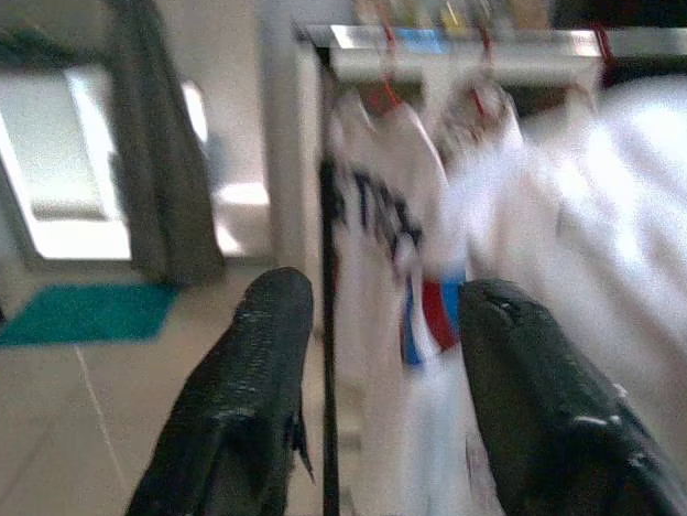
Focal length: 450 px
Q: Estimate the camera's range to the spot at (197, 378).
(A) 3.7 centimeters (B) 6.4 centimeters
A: B
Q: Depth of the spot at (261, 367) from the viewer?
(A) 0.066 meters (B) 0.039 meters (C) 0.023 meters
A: A
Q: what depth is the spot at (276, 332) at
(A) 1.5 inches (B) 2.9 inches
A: B
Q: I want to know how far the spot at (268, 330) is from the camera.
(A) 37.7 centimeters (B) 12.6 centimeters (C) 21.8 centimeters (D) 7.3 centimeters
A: D
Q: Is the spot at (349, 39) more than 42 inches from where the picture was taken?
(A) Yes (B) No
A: B
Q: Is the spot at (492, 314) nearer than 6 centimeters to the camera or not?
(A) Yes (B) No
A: B
